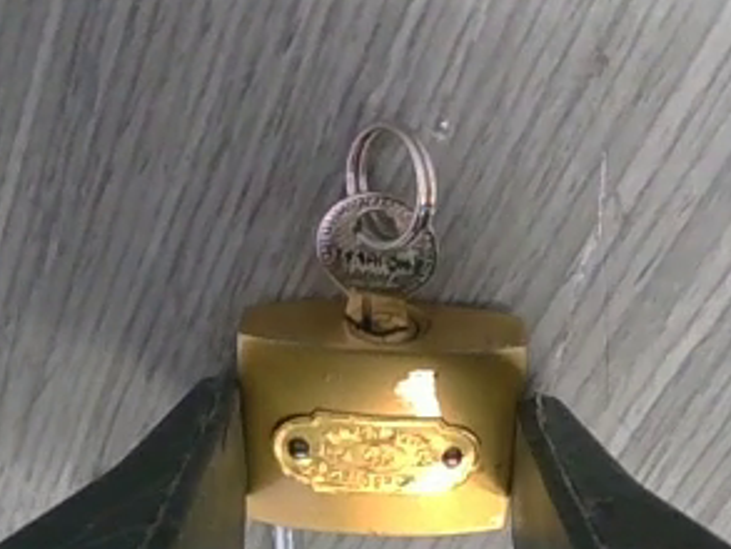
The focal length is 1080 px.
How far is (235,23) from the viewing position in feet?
0.415

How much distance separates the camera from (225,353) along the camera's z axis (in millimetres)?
149

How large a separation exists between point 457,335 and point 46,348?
0.056 metres

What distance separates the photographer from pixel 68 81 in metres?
0.130

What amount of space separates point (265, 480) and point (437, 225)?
1.76 inches

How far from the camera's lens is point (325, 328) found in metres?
0.138

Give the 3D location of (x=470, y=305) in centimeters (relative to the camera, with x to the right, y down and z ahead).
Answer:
(1.4, 0.4, 14.5)

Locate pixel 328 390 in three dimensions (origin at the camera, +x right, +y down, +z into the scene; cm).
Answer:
(-0.5, 1.5, 13.7)

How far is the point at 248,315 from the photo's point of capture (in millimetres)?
141

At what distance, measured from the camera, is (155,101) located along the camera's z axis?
0.430ft

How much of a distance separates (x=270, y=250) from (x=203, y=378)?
2.2cm

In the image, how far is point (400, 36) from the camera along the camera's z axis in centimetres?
12.7

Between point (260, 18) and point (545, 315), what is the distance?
0.054 meters

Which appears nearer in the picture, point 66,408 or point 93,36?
point 93,36

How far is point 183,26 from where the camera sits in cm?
12.7

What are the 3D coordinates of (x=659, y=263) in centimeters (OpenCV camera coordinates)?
(3.9, -0.1, 14.1)

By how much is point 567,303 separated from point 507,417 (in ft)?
0.058

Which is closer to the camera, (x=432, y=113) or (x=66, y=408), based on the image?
(x=432, y=113)

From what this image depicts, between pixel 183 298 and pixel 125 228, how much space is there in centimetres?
1.2

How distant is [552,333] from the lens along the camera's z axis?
14.7 cm

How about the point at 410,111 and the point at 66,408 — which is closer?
the point at 410,111
